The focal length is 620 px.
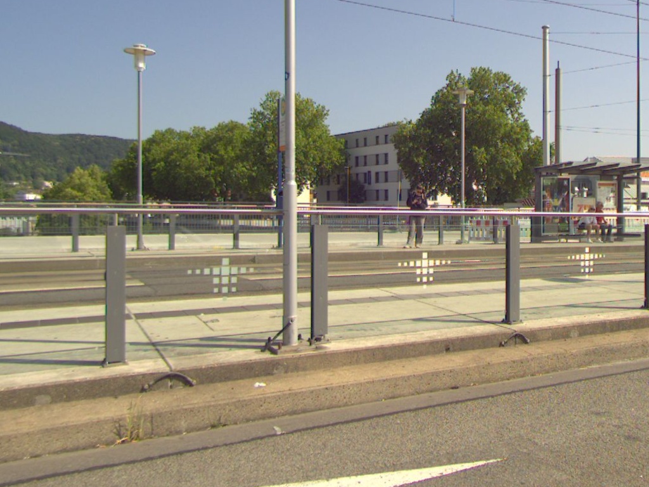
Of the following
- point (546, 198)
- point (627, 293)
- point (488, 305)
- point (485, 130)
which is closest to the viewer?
point (488, 305)

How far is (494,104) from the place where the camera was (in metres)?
71.8

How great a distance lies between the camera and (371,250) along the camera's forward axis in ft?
47.5

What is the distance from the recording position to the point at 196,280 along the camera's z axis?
9656mm

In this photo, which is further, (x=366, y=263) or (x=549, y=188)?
(x=549, y=188)

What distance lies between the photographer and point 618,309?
20.6 feet

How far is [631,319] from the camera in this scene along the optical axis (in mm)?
6235

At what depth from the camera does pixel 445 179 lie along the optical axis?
77.9 metres

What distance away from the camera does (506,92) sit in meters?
76.0

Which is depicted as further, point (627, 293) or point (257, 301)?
point (627, 293)

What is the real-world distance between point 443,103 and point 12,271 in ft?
230

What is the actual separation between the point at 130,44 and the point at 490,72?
6819cm

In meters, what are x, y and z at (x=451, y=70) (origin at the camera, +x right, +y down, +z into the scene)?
(15.93, -20.92, 75.94)

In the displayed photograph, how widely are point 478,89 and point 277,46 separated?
75063mm

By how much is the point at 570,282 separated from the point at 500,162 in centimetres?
6467

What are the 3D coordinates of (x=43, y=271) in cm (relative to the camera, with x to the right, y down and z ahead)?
(-454, 42, 1089)

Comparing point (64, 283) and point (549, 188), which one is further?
point (549, 188)

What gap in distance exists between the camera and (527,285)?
7.80 meters

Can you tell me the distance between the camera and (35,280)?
9883mm

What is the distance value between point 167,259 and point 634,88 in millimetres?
27587

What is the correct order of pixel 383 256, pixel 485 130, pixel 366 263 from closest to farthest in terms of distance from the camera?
pixel 366 263, pixel 383 256, pixel 485 130

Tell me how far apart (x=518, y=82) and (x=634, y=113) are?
47103 millimetres

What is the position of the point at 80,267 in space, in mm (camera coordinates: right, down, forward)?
(-4263, 383, 11719)
